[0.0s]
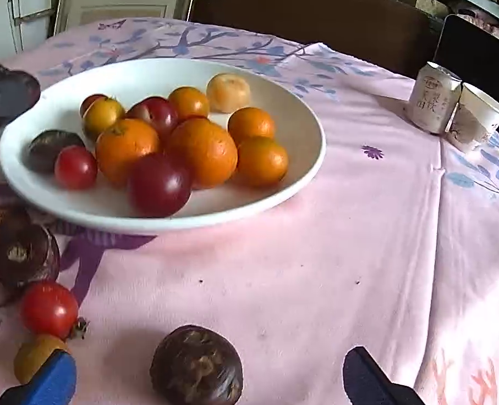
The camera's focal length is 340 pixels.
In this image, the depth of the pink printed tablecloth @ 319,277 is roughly 19.8 centimeters.
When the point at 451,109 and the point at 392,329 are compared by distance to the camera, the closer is the point at 392,329.
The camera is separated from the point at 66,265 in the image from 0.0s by 17.2 centimeters.
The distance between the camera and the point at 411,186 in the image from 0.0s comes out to 29.7 centimeters.
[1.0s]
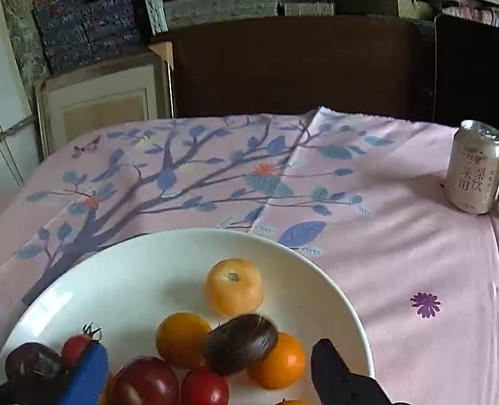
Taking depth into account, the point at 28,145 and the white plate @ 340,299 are 151.7 centimeters apart.
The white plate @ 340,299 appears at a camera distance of 20.5 centimeters.
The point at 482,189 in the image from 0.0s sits 32.3 centimeters from the camera.
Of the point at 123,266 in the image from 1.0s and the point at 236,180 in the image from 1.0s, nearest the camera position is the point at 123,266 in the image from 1.0s.
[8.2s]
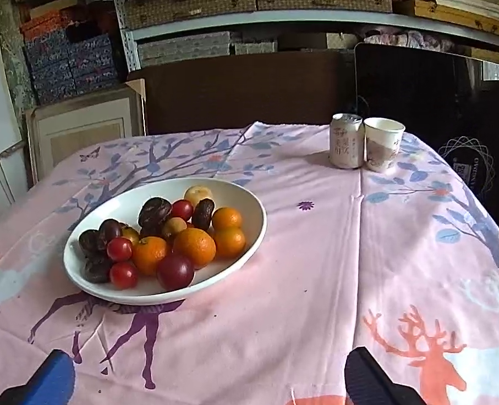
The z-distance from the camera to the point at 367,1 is 109.7 centimeters.
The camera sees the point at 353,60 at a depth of 119.8 centimeters.
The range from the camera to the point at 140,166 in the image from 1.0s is 46.6 centimeters.
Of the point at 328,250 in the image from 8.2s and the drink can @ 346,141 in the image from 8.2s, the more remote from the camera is the drink can @ 346,141 in the image from 8.2s.
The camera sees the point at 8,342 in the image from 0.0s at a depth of 12.9 centimeters.
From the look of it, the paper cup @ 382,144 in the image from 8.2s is 54.1 centimeters from the camera.
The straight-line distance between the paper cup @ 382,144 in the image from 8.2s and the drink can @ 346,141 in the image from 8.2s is 6.3 centimeters.
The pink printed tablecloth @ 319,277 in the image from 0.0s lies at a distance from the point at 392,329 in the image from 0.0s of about 5.5 centimeters.
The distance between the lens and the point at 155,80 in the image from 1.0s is 109.7 centimeters.
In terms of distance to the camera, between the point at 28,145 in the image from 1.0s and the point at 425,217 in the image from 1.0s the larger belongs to the point at 28,145 in the image from 1.0s.
